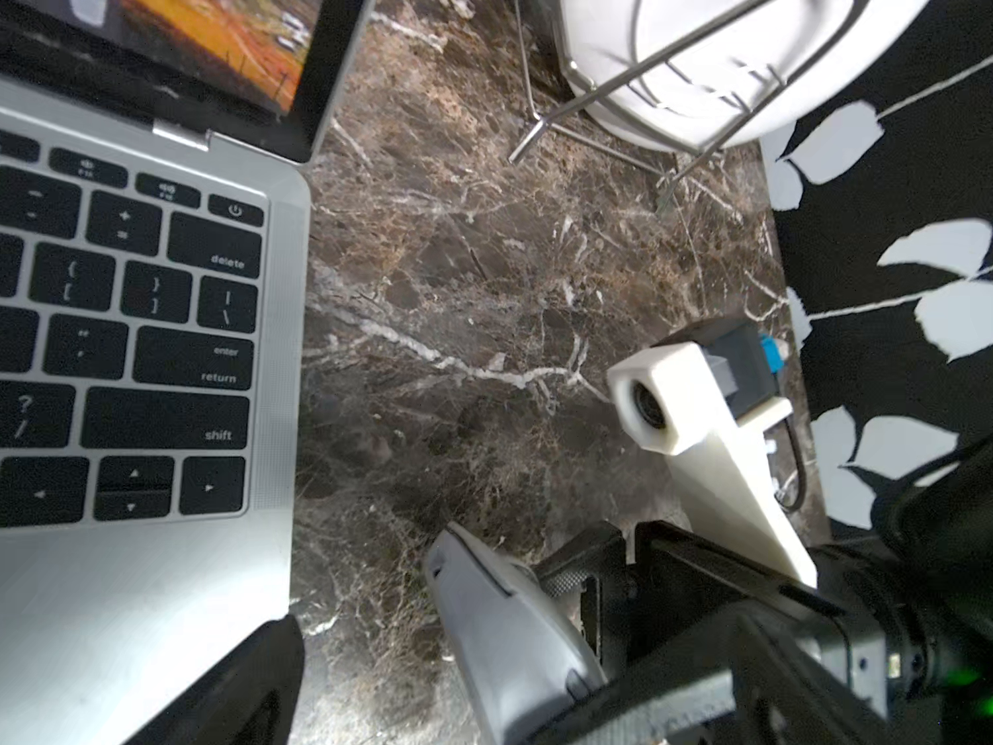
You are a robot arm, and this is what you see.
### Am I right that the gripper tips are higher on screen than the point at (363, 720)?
yes

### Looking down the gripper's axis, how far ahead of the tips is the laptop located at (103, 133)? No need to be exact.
92 millimetres

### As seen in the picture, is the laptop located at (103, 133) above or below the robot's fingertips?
above

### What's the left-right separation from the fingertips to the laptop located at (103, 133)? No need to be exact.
126 millimetres left

